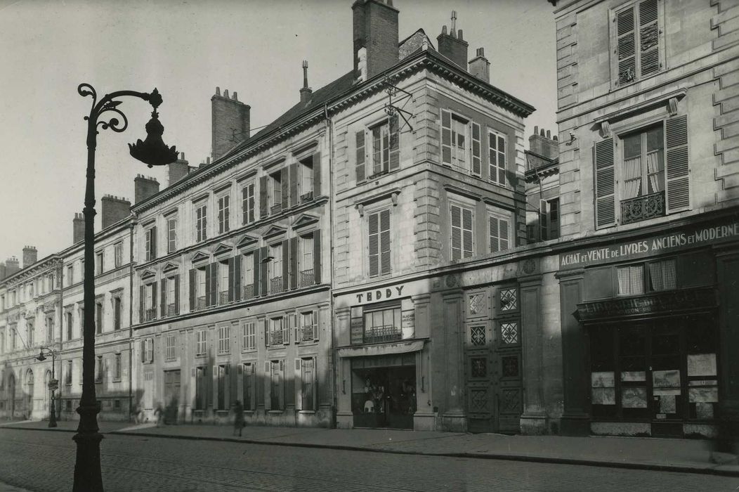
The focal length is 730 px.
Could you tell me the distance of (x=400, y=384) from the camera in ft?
80.6

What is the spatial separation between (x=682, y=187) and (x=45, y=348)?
49.0 meters

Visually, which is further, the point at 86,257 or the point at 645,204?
the point at 645,204

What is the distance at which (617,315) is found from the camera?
1767 centimetres

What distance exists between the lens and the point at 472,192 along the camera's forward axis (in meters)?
25.8

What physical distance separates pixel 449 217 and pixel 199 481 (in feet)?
45.9

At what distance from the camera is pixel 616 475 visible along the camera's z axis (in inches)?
473

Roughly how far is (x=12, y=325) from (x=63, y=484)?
5383 centimetres

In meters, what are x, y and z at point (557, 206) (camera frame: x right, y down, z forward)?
(7.74, -1.60, 30.08)

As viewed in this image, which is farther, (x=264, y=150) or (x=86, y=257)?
(x=264, y=150)

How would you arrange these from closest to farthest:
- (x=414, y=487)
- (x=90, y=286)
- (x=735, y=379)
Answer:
(x=90, y=286) → (x=414, y=487) → (x=735, y=379)

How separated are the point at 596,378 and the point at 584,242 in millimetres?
3436

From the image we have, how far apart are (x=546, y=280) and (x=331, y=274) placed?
9.90 m

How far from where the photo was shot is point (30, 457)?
19.8 metres

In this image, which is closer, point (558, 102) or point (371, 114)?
point (558, 102)

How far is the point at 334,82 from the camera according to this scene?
3356 centimetres

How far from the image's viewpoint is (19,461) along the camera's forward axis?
18781 mm

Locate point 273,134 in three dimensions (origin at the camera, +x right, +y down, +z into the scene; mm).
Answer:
(-4056, -4710, 30906)

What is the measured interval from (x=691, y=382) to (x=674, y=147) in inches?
214

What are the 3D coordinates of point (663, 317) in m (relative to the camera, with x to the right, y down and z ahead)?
(6.82, 1.65, 16.94)

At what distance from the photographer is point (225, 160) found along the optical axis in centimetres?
3441

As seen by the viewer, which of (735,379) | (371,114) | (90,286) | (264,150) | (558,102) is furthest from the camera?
(264,150)

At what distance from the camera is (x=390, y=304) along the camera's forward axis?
978 inches
